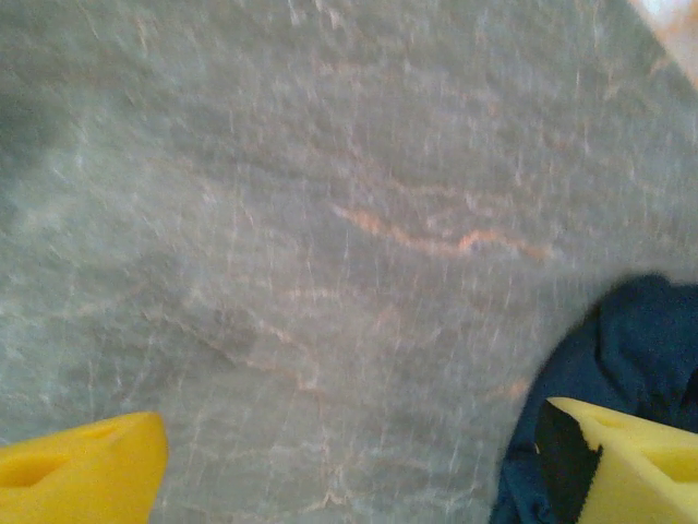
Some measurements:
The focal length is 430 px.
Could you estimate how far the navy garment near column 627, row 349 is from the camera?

around 312 mm

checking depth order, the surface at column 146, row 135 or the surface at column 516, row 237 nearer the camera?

the surface at column 146, row 135

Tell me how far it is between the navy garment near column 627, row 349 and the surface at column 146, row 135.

around 347 mm

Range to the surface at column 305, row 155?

around 248 mm

